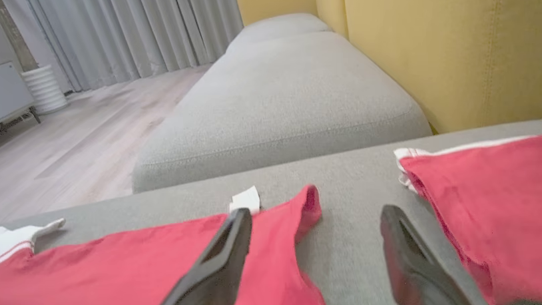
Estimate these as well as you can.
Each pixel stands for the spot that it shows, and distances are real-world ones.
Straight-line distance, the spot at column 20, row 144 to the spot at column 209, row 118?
229.6 cm
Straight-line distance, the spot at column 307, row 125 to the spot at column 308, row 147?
4.0 cm
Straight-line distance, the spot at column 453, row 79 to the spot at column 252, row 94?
38.2 cm
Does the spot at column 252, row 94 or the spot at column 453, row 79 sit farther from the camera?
the spot at column 252, row 94
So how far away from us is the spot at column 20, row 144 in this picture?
236.3 cm
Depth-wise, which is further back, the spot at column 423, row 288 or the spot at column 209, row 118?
the spot at column 209, row 118
